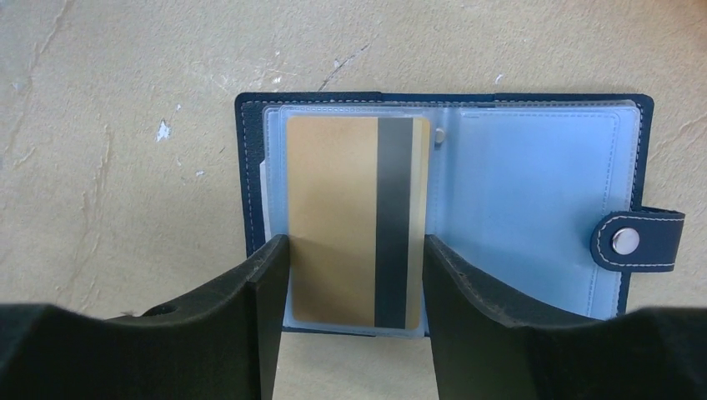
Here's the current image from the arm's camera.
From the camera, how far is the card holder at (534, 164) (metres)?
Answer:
Around 0.142 m
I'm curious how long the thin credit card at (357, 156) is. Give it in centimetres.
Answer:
Around 8.3 cm
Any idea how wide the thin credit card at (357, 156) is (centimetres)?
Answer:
Around 5.3 cm
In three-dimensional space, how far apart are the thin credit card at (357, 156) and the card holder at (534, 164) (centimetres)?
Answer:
Around 7.0 cm
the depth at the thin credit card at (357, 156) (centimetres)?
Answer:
Around 13.5 cm
